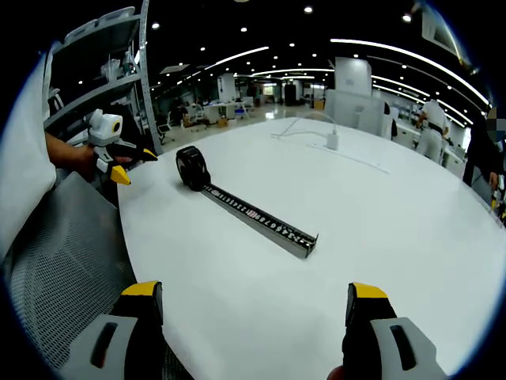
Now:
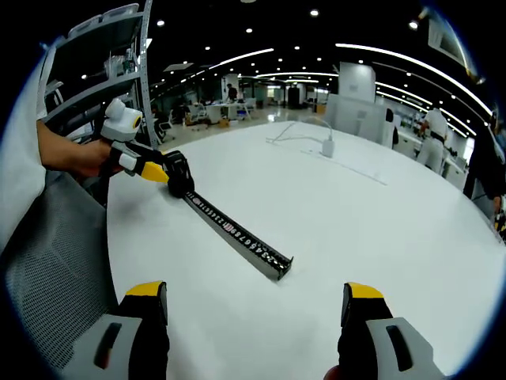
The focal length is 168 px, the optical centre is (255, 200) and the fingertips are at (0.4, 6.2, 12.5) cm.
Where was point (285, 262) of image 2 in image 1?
[311, 240]
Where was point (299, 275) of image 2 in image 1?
[323, 252]
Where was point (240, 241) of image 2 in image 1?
[266, 225]
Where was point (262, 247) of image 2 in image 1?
[288, 229]
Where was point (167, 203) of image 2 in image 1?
[184, 196]
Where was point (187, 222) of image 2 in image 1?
[207, 213]
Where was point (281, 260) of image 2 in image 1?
[307, 239]
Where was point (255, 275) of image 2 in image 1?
[280, 256]
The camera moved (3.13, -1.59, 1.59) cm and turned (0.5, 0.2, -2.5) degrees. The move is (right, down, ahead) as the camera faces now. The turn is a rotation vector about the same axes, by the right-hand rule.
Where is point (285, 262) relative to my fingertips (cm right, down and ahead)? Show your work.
Same point in image 1: (311, 240)
Lens distortion: small
Corrected for the turn = (311, 240) rotated by (-0.5, -0.2, 2.5) degrees = (309, 244)
Parallax in x = 309 - 285 = 24 px
Pixels from centre = 309 - 255 = 54 px
Depth = (focal length * move right - pixels from centre * move ahead) / parallax = (168 * 3.13 - 54 * 1.59) / 24 = (525.84 - 85.86) / 24 = 439.98 / 24 = 18.3 cm
Right of the camera ≈ 3.5 cm
Down from the camera ≈ 7.1 cm
Offset = (right, down, depth) - fingertips = (3.5, 7.1, 18.3) - (0.4, 6.2, 12.5) = (3.1, 0.9, 5.8) cm
Between the fingers? no
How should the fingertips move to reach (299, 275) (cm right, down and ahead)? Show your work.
Same point in image 1: (323, 252)
Lens distortion: too large to triangulate
Depth by eye ≈ 17.6 cm
Right of the camera ≈ 5.1 cm
Down from the camera ≈ 8.7 cm
Offset = (right, down, depth) - fingertips = (5.1, 8.7, 17.6) - (0.4, 6.2, 12.5) = (4.7, 2.5, 5.1) cm
Between the fingers? no
